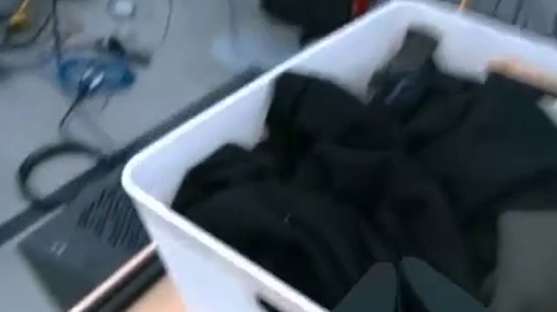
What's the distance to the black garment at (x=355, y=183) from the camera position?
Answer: Approximately 31.4 centimeters.
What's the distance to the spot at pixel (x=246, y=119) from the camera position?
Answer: Approximately 39.7 centimeters.
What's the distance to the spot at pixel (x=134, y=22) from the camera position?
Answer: Approximately 262.2 centimeters.
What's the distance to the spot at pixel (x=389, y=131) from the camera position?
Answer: Approximately 35.2 centimeters.
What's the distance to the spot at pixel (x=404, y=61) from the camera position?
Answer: Approximately 51.4 centimeters.
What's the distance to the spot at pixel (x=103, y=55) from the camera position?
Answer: Approximately 239.6 centimeters.
